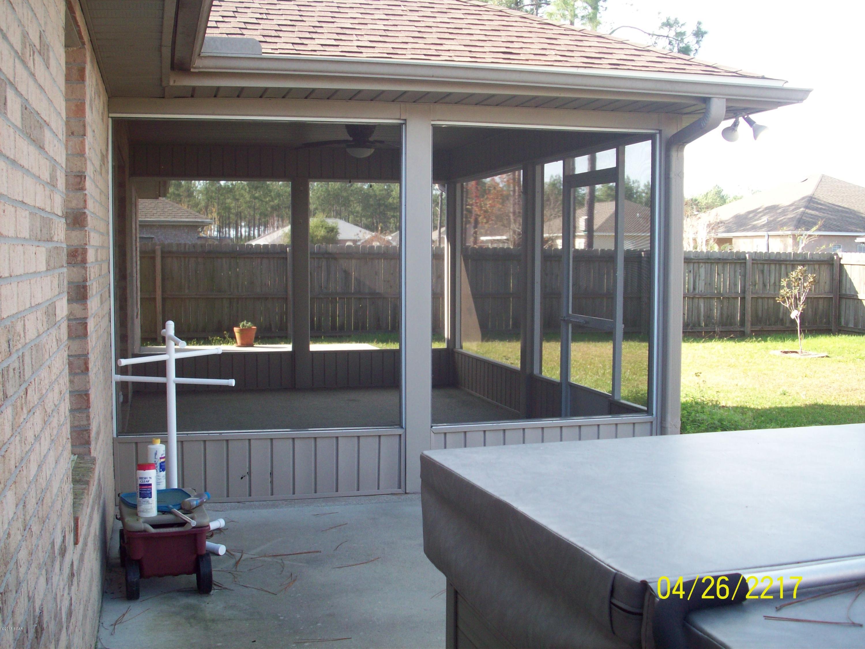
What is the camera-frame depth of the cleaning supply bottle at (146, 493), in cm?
415.0
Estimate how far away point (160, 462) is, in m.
4.28
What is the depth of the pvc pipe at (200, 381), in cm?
478.3
